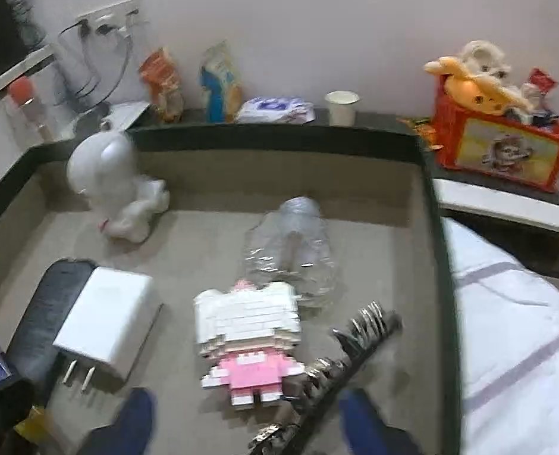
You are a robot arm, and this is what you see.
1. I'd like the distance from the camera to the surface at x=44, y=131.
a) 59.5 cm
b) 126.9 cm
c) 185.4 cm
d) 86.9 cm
d)
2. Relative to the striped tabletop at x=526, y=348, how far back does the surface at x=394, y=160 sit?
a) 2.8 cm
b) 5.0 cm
b)
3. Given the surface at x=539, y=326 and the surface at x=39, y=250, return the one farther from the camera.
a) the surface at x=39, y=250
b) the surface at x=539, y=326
a)
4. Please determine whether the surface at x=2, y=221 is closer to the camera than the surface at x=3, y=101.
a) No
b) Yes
b)
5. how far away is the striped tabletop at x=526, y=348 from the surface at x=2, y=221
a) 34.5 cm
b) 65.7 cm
a)
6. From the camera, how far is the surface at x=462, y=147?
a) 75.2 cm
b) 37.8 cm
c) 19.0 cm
a)
